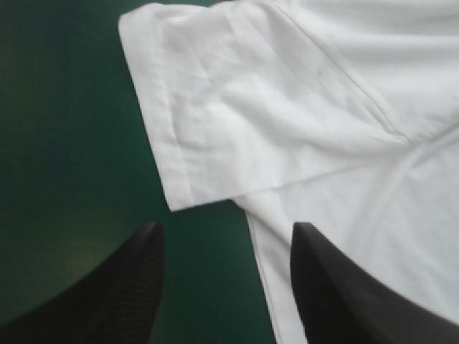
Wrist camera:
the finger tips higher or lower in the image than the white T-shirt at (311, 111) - Lower.
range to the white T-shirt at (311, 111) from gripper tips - 18 centimetres.
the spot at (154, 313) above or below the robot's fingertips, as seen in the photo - Below.
